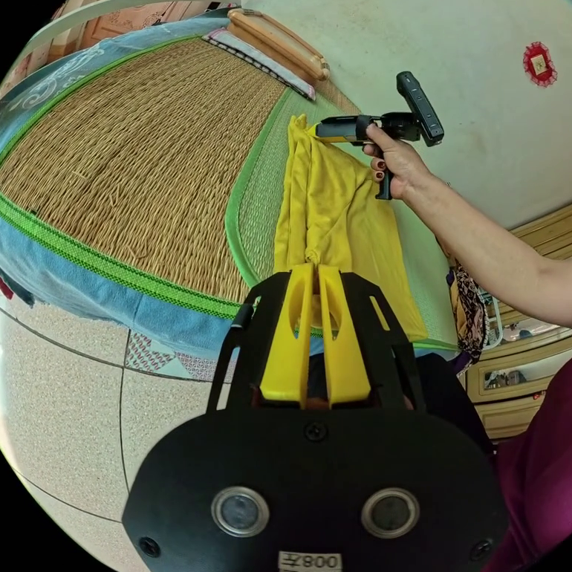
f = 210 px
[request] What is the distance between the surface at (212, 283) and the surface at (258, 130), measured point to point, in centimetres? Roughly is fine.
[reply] approximately 32 cm
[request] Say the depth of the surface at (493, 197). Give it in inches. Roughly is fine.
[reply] approximately 43 in
